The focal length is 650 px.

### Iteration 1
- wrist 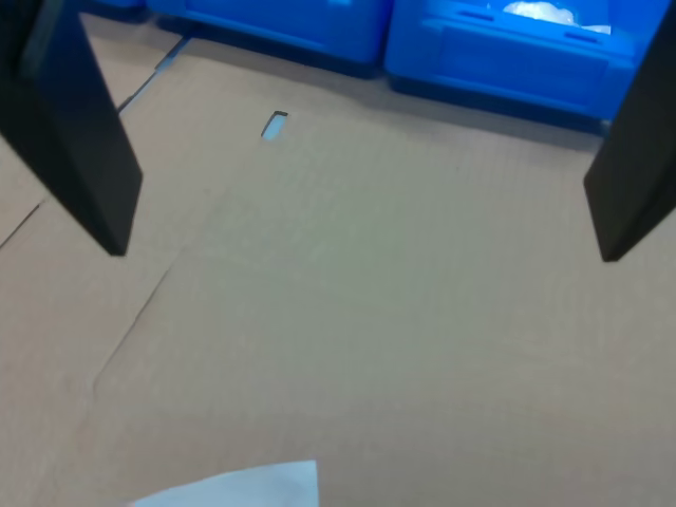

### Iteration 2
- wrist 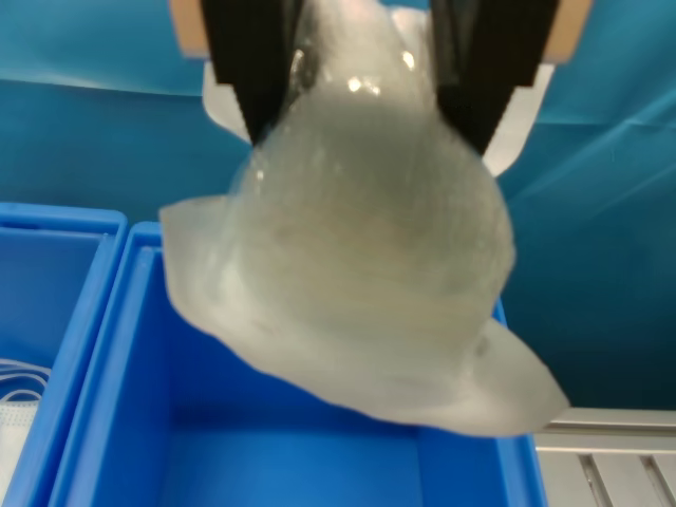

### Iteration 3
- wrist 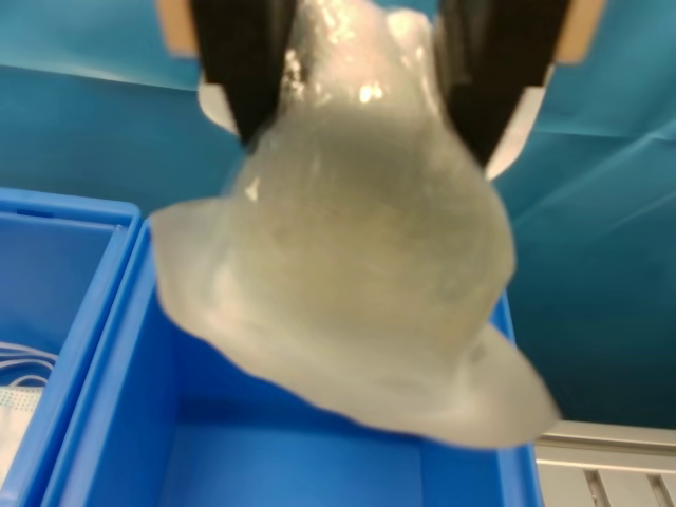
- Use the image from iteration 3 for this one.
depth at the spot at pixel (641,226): 19 inches
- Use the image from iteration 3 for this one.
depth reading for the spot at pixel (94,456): 8 inches
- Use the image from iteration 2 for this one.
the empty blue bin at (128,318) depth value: 10 inches
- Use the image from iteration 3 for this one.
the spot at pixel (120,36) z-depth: 15 inches
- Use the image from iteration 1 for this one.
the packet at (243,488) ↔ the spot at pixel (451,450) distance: 3 inches
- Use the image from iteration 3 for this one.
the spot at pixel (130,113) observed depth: 17 inches
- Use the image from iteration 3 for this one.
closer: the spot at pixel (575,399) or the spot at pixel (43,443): The spot at pixel (43,443)
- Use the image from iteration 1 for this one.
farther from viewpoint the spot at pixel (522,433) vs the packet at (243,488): The spot at pixel (522,433)
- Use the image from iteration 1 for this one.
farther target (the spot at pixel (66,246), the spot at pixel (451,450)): The spot at pixel (66,246)
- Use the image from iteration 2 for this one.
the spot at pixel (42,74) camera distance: 16 inches
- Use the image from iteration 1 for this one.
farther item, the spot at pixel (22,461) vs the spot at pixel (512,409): The spot at pixel (512,409)
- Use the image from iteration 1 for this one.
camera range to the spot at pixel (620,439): 10 inches
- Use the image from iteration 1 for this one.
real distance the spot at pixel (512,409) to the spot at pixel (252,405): 4 inches
